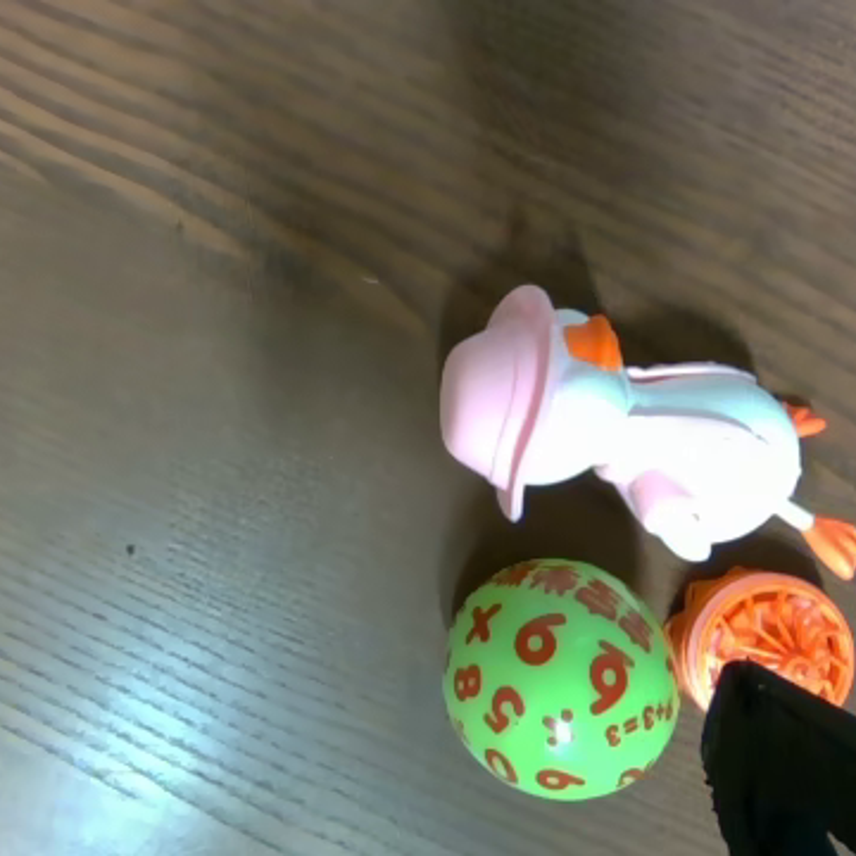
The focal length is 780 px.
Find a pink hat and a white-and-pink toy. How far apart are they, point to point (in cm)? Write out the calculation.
Pink hat: at (498, 388), depth ≈ 21.7 cm
White-and-pink toy: at (678, 429), depth ≈ 21.7 cm
Gap in the image plane ≈ 5.2 cm
Depth gap = 21.7 − 21.7 = 0.0 cm
Total distance = √(gap in the image plane² + depth gap²) = √(5.2² + 0.0²) = 5.2 cm
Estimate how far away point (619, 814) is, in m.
0.261
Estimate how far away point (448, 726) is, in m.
0.260
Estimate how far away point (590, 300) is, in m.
0.262
